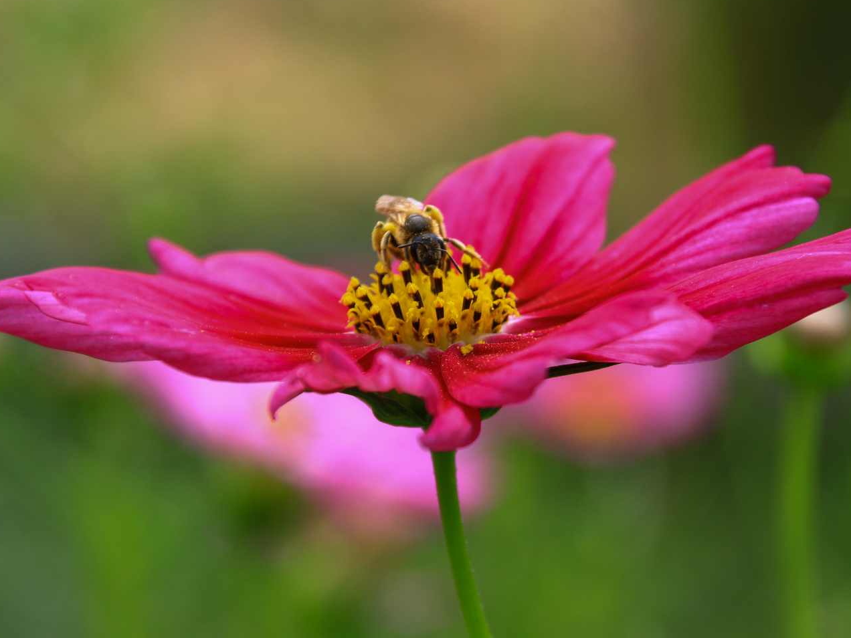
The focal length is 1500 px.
To grasp the bee at pixel <414, 235>, the gripper must open about 6mm.
The real-world length of the flower disc floret at pixel <431, 305> comes to approximately 14mm.
As for the green sepal at pixel <395, 407> and the bee at pixel <414, 235>, the farther away is the bee.
Measured from the camera, the closer of the pink petal at pixel <153, 322> and the flower disc floret at pixel <431, 305> is the pink petal.
From the green sepal at pixel <395, 407> to the flower disc floret at pixel <431, 305> it is 24mm.
